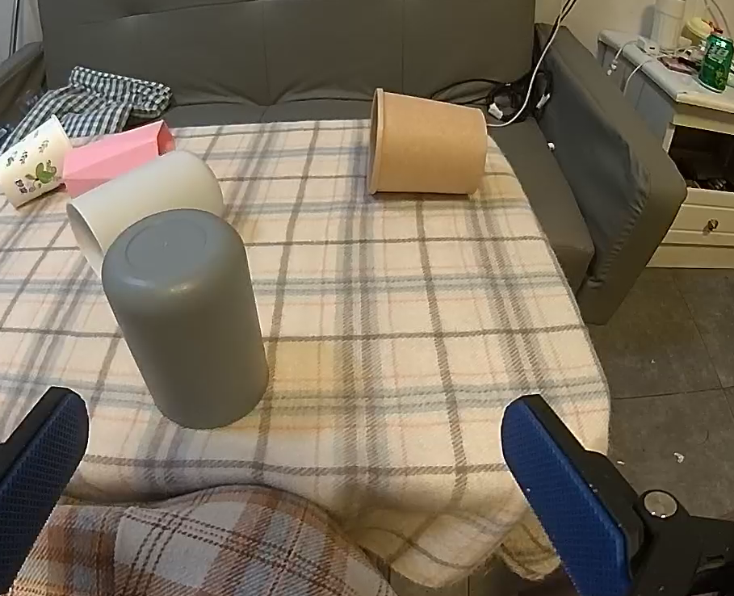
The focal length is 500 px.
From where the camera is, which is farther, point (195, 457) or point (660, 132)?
point (660, 132)

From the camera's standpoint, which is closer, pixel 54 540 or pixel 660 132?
pixel 54 540

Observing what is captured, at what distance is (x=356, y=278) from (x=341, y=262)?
0.020 m

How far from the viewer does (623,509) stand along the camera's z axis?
72 mm

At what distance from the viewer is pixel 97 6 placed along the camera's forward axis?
2.834 ft

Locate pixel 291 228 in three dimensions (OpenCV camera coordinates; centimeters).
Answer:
(-5.8, -5.4, 38.1)

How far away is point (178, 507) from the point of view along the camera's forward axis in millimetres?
198

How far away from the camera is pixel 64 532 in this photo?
165 millimetres

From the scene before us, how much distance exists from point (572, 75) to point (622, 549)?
0.929 meters

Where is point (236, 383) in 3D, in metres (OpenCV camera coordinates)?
(-0.064, 0.044, 0.242)

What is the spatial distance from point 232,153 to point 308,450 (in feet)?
1.070

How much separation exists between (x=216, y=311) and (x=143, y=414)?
0.100 meters

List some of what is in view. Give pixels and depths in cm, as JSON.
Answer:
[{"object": "pink faceted cup", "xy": [112, 159], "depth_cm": 36.2}, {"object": "brown paper cup", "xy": [427, 144], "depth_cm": 36.1}, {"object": "leaf-print cup", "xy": [30, 171], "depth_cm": 37.2}, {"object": "nightstand", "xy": [717, 159], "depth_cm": 109.7}, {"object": "white cup", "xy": [144, 196], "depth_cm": 30.4}, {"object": "grey cup", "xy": [185, 316], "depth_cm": 19.9}]

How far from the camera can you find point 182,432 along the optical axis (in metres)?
0.250

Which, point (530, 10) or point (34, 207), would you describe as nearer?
point (34, 207)

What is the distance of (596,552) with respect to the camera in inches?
2.81

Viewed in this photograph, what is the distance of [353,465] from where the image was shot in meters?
0.239

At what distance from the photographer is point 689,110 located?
77.6 centimetres
